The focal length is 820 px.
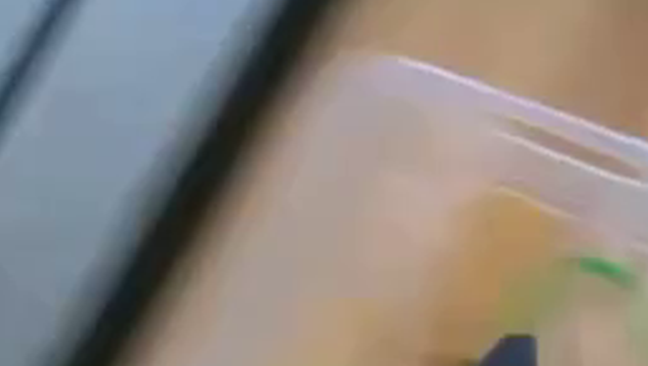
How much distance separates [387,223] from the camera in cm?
31.8

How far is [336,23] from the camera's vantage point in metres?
0.359

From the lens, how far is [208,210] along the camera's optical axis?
0.357m

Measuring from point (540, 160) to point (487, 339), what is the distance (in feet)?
0.227

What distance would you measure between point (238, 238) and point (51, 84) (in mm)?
1416

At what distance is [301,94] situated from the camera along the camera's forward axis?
35.6 centimetres

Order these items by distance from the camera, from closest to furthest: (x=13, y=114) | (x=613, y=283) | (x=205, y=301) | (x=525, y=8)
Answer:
(x=613, y=283) → (x=525, y=8) → (x=205, y=301) → (x=13, y=114)

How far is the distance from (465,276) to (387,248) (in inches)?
1.34

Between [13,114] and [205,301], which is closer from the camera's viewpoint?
[205,301]

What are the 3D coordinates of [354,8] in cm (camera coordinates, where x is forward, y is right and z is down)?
(35.7, 1.5, -7.4)

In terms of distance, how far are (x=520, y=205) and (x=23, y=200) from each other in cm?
145.0

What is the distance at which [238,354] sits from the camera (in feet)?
1.088

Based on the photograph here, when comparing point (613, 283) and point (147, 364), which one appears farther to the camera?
point (147, 364)

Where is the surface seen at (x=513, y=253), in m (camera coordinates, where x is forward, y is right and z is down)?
(0.289, 0.069, 0.025)

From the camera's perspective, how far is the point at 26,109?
168.5 cm

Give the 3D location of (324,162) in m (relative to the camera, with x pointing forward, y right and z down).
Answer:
(0.341, 0.002, -0.008)

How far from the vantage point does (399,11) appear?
0.347m

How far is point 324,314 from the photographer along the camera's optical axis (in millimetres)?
319

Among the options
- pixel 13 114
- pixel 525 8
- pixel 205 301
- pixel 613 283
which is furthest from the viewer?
pixel 13 114

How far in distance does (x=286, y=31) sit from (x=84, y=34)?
1400 millimetres

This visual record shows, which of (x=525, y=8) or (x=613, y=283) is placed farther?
(x=525, y=8)

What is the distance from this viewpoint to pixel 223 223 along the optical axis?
0.355 m

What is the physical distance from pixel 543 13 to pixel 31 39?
1566 millimetres
